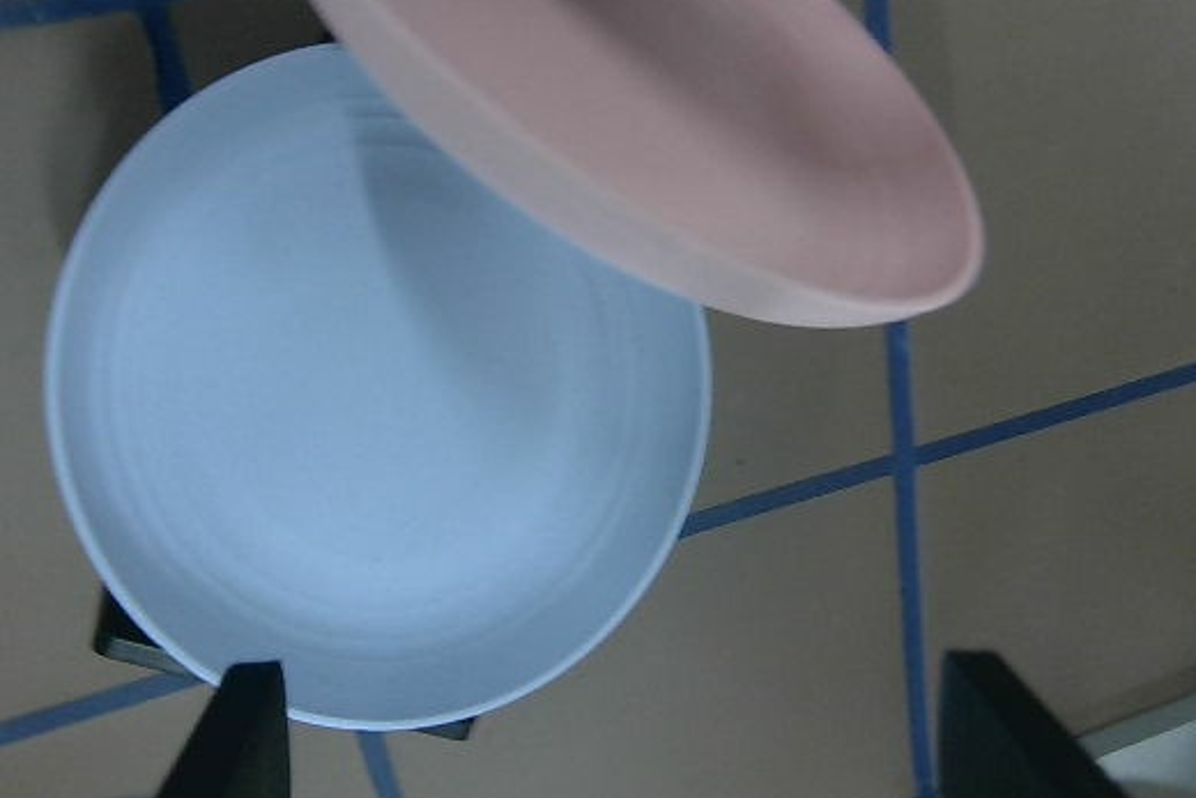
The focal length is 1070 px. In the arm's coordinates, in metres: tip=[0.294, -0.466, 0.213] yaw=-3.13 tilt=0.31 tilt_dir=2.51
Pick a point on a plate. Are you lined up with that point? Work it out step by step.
Plate: pixel (380, 435)
Going straight down, the gripper lands at: (407, 305)
Offset right in the picture ≈ -0.012 m
Offset up in the picture ≈ -0.042 m
Picture right, in the arm's axes = (cos(yaw), sin(yaw)) = (cos(-3.13), sin(-3.13)) = (-1.000, -0.012)
Picture up, in the arm's axes = (-sin(yaw), cos(yaw)) = (0.012, -1.000)
Move = offset right × picture right + offset up × picture up = -0.012 × (-1.000, -0.012) + (-0.042) × (0.012, -1.000) = (0.011, 0.042) m
Goal = tip + move = (0.294, -0.466) + (0.011, 0.042) = (0.305, -0.424) m
Distance to move = √(0.011² + 0.042²) = 0.043 m
Lined up (within 0.02 m)? 0.043 ≥ 0.02, so no
